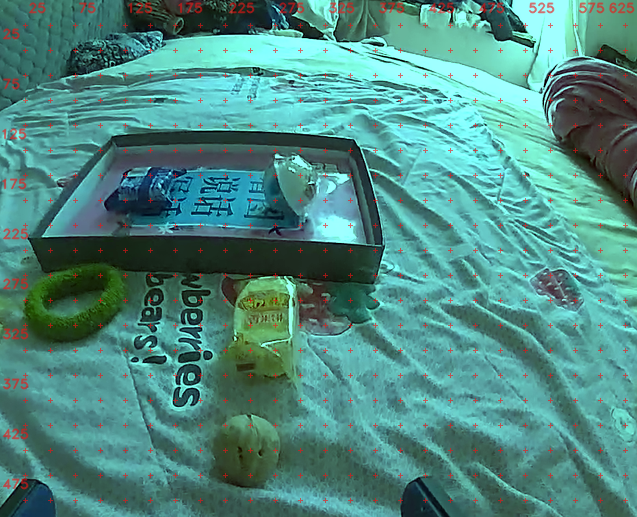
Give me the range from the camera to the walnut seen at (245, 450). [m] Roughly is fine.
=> The walnut seen at (245, 450) sits about 0.18 metres away.
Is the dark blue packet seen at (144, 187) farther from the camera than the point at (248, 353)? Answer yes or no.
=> Yes.
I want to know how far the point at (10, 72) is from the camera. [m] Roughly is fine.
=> About 0.80 metres from the camera.
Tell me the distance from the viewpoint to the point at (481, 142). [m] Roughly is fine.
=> Estimated at 0.66 metres.
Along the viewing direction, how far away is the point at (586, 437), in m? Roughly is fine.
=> Around 0.23 metres.
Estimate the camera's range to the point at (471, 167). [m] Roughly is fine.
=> It's roughly 0.57 metres from the lens.
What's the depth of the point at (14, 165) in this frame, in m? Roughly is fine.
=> Depth: 0.48 metres.
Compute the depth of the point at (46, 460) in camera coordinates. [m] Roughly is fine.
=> The depth is 0.17 metres.
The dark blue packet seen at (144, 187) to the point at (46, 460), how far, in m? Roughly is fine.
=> 0.28 metres
